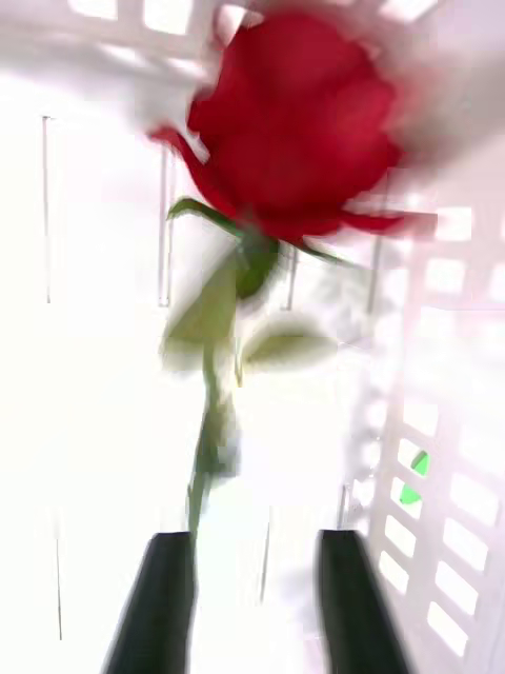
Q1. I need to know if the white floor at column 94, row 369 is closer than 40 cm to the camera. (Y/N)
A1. Y

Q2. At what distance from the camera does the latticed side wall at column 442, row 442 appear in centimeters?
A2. approx. 20.7 cm

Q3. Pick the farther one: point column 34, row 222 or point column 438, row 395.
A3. point column 438, row 395

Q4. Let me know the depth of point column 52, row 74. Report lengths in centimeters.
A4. approx. 15.6 cm

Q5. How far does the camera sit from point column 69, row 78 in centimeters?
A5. approx. 15.8 cm

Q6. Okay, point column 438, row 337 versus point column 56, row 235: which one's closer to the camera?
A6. point column 56, row 235

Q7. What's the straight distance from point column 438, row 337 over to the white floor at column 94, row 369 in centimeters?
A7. approx. 16.7 cm

